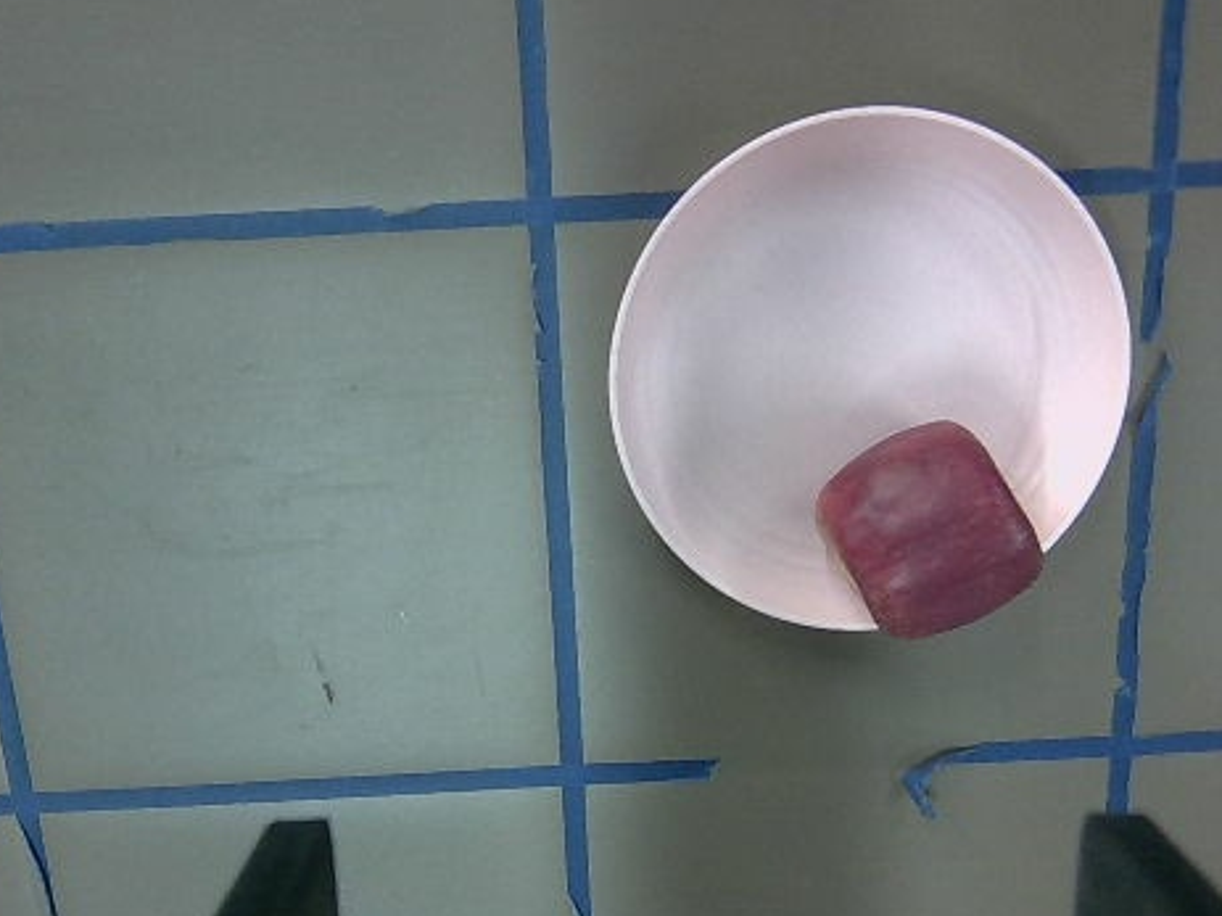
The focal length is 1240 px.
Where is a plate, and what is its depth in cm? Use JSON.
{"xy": [877, 270], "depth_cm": 47.6}
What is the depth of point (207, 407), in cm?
48.9
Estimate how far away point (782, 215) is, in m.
0.465
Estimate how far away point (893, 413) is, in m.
0.491
